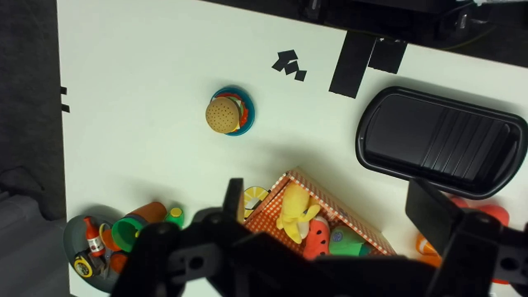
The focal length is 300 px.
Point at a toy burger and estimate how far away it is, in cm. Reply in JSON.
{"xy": [229, 111], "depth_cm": 56.8}
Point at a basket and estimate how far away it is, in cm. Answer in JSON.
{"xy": [340, 215], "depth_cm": 52.5}
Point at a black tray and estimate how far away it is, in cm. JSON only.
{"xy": [431, 137], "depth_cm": 53.3}
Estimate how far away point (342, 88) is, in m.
0.552
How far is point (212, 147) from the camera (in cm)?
66.8
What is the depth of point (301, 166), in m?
0.625
